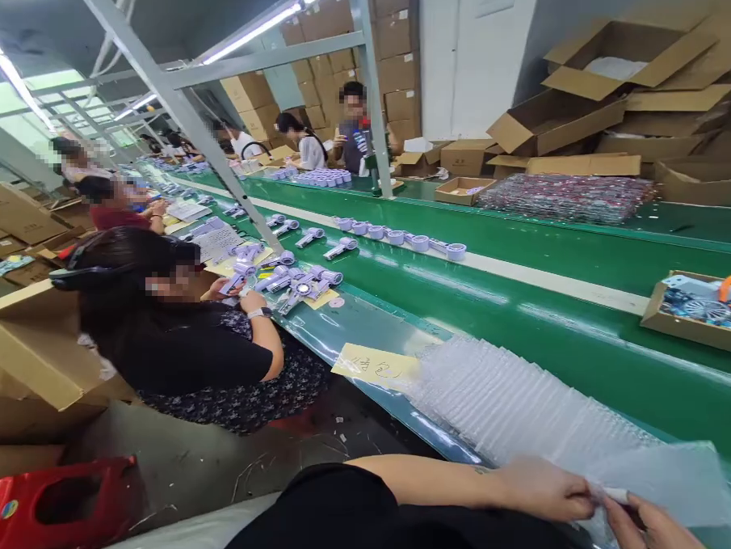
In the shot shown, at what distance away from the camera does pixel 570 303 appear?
2.426ft

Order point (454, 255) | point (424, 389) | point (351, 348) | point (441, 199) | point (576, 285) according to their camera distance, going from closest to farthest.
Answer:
1. point (424, 389)
2. point (351, 348)
3. point (576, 285)
4. point (454, 255)
5. point (441, 199)

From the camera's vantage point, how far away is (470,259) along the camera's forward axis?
939mm

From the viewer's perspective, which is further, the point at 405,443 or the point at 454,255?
the point at 405,443

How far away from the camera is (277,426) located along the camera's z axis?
1127mm

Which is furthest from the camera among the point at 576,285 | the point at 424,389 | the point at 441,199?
the point at 441,199

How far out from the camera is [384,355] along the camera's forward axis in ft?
2.194

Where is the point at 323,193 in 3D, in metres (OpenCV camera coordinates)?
(-0.335, -0.833, 1.971)

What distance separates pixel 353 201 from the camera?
5.343 ft

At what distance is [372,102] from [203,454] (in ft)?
7.282

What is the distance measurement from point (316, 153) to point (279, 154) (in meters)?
0.822

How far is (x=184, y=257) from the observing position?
0.592m

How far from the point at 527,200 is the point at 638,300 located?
58.7 centimetres

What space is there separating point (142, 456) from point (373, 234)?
1.851 meters

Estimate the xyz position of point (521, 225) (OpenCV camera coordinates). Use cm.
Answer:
(68.3, -28.7, 120.5)

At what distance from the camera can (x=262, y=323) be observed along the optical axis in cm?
73.1

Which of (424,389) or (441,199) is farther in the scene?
(441,199)

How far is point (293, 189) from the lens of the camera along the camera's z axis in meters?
2.243

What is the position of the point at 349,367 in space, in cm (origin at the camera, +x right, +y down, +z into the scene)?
(-4.5, 31.7, 64.4)

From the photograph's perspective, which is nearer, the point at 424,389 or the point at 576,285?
the point at 424,389

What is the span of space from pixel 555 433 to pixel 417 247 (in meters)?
0.763

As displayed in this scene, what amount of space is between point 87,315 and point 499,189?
4.830 feet

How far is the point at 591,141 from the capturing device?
2259 mm
